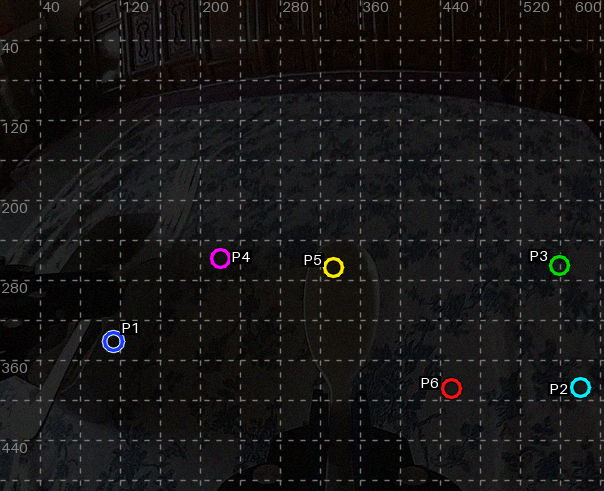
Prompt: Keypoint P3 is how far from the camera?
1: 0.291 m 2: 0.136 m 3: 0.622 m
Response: 1

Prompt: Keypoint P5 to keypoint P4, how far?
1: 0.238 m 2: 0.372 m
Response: 1

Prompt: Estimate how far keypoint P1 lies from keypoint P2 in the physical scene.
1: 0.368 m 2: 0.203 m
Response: 1

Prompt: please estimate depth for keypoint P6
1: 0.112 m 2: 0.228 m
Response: 2

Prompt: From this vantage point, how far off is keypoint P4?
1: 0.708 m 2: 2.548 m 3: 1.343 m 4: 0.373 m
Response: 4

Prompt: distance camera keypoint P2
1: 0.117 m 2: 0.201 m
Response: 2

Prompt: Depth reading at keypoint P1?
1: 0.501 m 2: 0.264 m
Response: 2

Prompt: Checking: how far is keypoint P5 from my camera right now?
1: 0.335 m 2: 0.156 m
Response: 2

